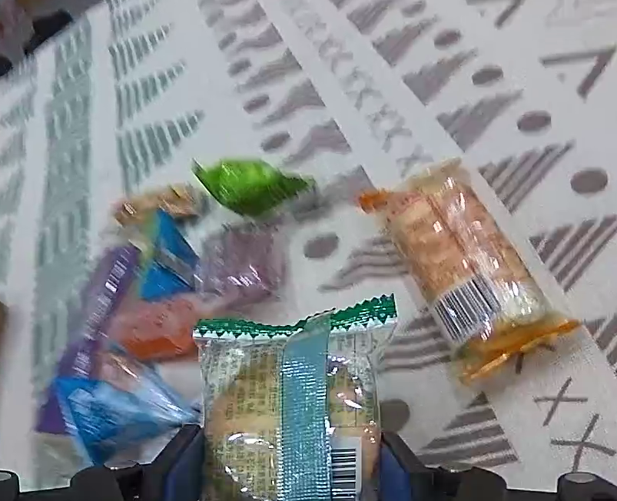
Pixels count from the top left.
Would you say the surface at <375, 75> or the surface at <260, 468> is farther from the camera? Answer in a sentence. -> Given the surface at <375, 75> and the surface at <260, 468>, the farther one from the lens is the surface at <375, 75>.
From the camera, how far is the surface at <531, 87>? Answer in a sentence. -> The distance from the camera to the surface at <531, 87> is 27.2 cm.
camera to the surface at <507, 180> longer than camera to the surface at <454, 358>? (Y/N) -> Y
